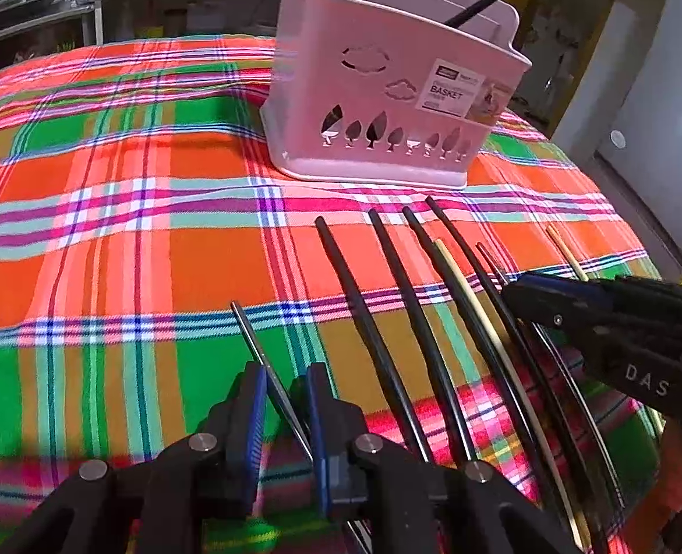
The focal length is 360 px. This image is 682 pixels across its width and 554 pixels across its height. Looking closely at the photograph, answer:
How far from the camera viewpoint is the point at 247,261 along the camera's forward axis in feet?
0.503

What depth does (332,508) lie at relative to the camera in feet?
0.217

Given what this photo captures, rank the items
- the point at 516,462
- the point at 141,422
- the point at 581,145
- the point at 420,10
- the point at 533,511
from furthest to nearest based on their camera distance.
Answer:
the point at 581,145 > the point at 420,10 > the point at 516,462 > the point at 141,422 > the point at 533,511

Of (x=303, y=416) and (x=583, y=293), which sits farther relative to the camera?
(x=583, y=293)

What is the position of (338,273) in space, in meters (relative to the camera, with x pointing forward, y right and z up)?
(0.163, -0.001, 0.002)

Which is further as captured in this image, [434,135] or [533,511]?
[434,135]

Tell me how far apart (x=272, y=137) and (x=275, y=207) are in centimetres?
6.4

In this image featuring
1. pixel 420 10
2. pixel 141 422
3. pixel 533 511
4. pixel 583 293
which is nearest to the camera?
pixel 533 511

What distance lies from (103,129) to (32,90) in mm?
167

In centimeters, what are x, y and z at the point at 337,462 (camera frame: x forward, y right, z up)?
(7.5, 0.0, -4.2)

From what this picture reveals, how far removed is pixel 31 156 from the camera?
0.154 metres

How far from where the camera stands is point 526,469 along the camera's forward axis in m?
0.126

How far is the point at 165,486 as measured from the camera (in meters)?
0.058

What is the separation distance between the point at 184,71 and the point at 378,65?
0.679 ft

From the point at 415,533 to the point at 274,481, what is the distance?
6.5cm

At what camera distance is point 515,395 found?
146 mm

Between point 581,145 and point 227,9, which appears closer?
point 227,9

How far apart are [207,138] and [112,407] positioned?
16.7cm

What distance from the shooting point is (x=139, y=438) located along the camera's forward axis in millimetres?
96

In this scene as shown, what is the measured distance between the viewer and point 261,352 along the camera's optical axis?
130 millimetres

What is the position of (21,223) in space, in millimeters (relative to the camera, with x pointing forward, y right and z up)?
(126, -160, 29)

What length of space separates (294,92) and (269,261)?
9.4 cm

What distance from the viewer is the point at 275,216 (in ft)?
0.570
